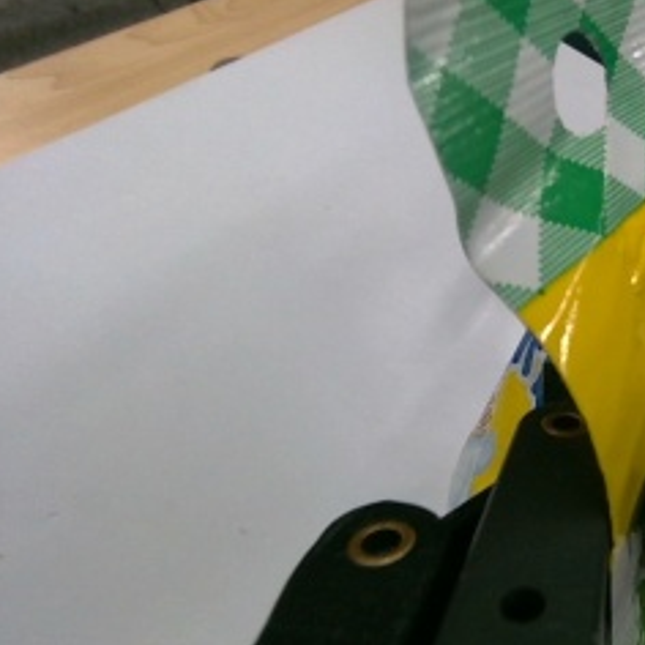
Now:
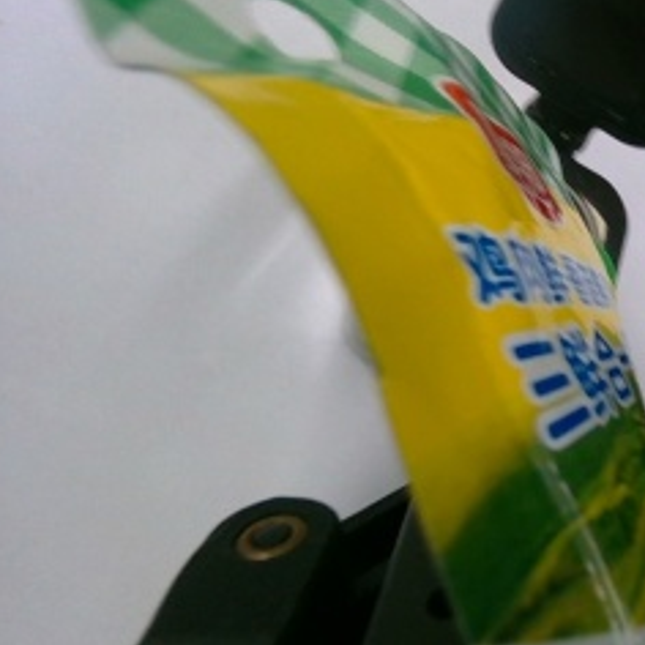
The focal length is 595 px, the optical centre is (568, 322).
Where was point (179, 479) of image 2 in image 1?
[445, 456]
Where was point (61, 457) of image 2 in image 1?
[380, 439]
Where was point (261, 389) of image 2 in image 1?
[487, 402]
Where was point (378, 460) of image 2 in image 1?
hidden
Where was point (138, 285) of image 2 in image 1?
[410, 342]
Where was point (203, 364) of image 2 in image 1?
[451, 387]
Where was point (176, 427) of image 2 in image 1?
[440, 424]
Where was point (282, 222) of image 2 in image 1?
[486, 304]
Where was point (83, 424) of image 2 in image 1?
[389, 421]
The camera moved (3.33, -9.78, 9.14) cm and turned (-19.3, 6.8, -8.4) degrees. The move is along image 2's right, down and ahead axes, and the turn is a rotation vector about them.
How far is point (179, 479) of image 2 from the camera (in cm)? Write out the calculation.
Same point in image 1: (445, 456)
Lens distortion: small
With the camera's turn undone = (445, 456) rotated by (19.3, -6.8, 8.4) degrees = (367, 229)
Disparity in y = 229 - 479 = -250 px
Pixels from centre = 229 - 322 = -93 px
Depth = (focal length * move down - pixels from centre * move ahead) / disparity = (595 * (-9.78) - (-93) * 9.14) / (-250) = (-5819.1 - (-850.02)) / (-250) = -4969.08 / (-250) = 19.9 cm
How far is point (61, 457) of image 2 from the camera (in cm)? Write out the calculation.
Same point in image 1: (380, 439)
Lens distortion: too large to triangulate
Estimated depth ~ 18.4 cm
